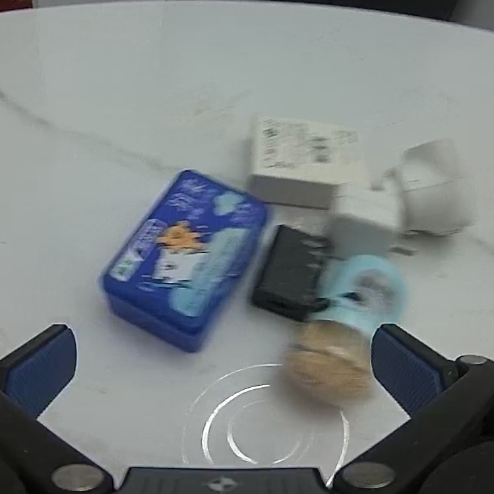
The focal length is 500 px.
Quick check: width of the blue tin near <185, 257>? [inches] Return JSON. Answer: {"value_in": 2.3}
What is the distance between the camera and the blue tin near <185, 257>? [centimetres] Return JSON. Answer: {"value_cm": 24.2}
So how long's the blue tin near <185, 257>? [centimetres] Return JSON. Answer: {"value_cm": 8.7}
